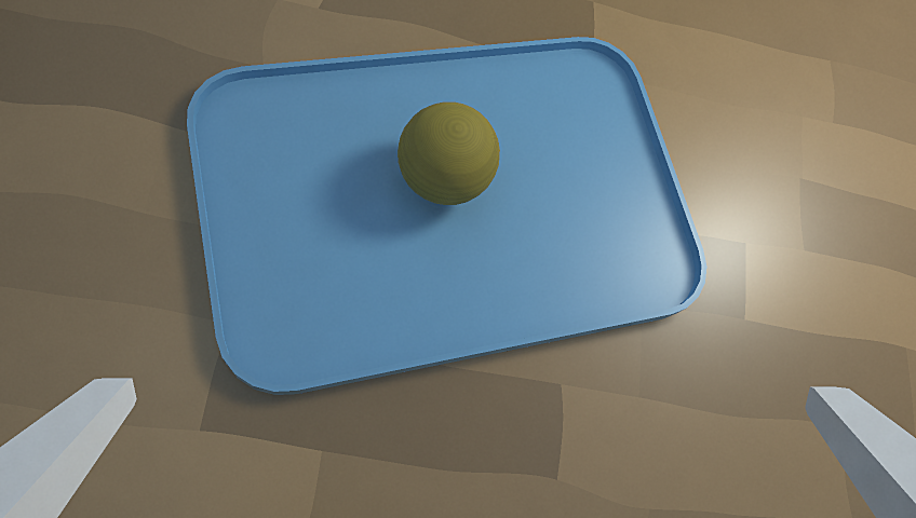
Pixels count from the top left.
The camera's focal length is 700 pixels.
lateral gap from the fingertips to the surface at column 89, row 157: left 20.8 cm
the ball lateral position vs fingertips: left 1.1 cm
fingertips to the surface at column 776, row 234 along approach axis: 33.0 cm
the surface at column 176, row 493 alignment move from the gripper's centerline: left 13.9 cm, down 17.3 cm
